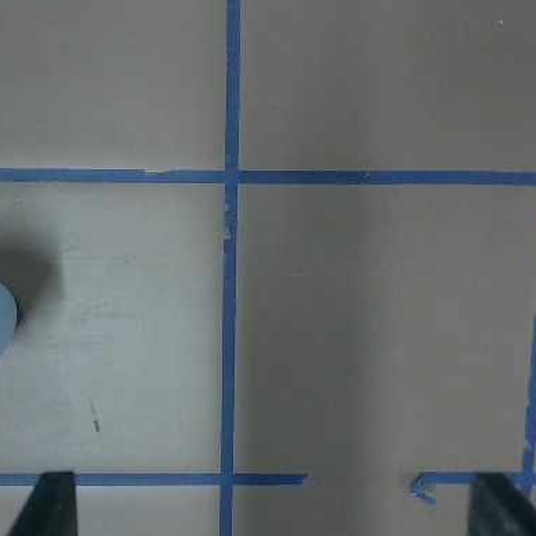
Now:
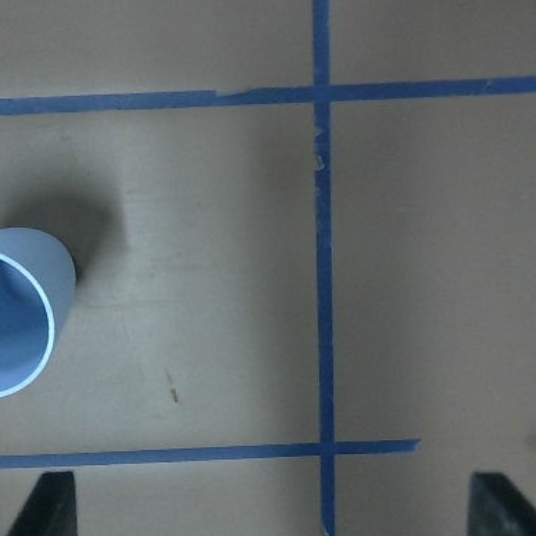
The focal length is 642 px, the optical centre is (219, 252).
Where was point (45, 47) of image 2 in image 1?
[5, 129]
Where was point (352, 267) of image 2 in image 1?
[251, 321]
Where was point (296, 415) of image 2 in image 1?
[201, 448]
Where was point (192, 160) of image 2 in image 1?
[121, 226]
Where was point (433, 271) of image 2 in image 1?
[319, 328]
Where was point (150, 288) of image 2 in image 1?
[81, 331]
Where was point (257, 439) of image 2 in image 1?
[167, 468]
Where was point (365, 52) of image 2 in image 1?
[265, 148]
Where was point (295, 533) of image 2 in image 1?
out of view
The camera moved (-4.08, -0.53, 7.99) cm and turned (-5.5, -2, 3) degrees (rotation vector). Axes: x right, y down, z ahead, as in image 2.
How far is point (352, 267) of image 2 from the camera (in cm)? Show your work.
In image 1: (251, 321)
Lens distortion: small
With the camera's turn undone = (251, 321) rotated by (5.5, 2, -3) degrees = (275, 257)
Shift in x = 275 - 352 = -77 px
Pixels from centre = 275 - 219 = 56 px
Depth = (focal length * move right - pixels from centre * move ahead) / shift = (642 * (-4.08) - 56 * 7.99) / (-77) = (-2619.36 - 447.44) / (-77) = -3066.8 / (-77) = 39.8 cm
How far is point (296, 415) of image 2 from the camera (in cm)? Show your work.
In image 1: (201, 448)
Lens distortion: small
With the camera's turn undone = (201, 448) rotated by (5.5, 2, -3) degrees = (232, 382)
Shift in x = 232 - 296 = -64 px
Pixels from centre = 232 - 219 = 13 px
Depth = (focal length * move right - pixels from centre * move ahead) / shift = (642 * (-4.08) - 13 * 7.99) / (-64) = (-2619.36 - 103.87) / (-64) = -2723.23 / (-64) = 42.6 cm
